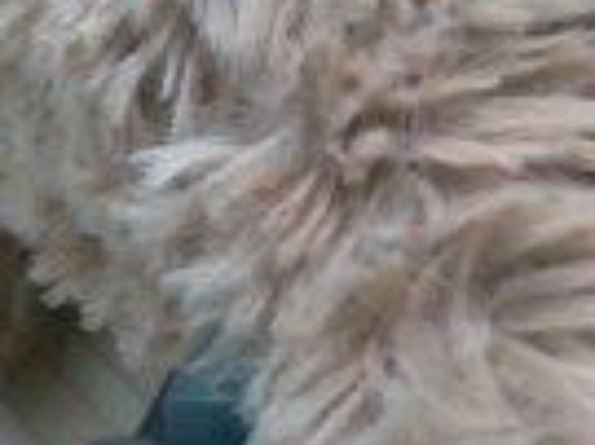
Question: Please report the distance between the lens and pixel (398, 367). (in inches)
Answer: Measured from the camera, pixel (398, 367) is 2.7 inches away.

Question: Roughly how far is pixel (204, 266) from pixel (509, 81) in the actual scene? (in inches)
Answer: The direct distance between pixel (204, 266) and pixel (509, 81) works out to 1.1 inches.

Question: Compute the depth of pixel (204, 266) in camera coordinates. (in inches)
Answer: Seen from the camera, pixel (204, 266) lies at a depth of 3.0 inches.

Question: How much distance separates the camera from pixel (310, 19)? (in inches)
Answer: From the lens, pixel (310, 19) is about 3.0 inches away.

